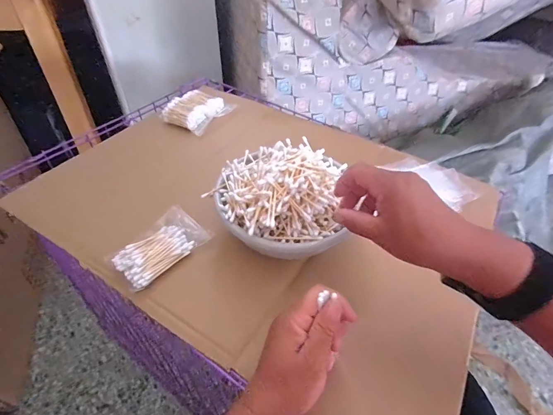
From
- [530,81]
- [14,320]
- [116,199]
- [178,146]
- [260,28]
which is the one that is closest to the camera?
[116,199]

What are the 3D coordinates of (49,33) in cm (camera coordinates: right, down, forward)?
(-65.0, -49.9, 94.3)

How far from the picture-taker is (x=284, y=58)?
0.771 metres

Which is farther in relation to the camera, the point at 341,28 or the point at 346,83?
the point at 346,83

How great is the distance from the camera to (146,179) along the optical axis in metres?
0.569

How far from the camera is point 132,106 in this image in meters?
1.022

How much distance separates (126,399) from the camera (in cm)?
81.9

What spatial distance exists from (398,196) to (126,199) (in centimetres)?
43.2

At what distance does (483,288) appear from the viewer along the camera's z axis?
0.266m

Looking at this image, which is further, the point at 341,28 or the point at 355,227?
the point at 341,28

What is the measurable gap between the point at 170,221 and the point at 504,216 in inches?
32.53

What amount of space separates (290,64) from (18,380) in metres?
0.998

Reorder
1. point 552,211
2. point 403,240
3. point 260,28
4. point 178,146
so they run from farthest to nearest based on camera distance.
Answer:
point 552,211 > point 260,28 > point 178,146 > point 403,240

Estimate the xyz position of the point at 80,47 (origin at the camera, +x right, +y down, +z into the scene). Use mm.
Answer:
(-597, -489, 1004)

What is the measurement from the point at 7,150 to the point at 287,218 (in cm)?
106.3

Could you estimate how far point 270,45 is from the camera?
2.437 feet

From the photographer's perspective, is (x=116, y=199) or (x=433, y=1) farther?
(x=433, y=1)

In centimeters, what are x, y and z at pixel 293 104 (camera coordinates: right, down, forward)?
(4.4, -26.8, 86.1)

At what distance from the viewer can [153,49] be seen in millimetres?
970

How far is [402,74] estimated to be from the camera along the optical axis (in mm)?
899

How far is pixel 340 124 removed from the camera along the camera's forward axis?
0.943m

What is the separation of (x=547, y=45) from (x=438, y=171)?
1149 mm

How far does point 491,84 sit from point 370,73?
447 mm
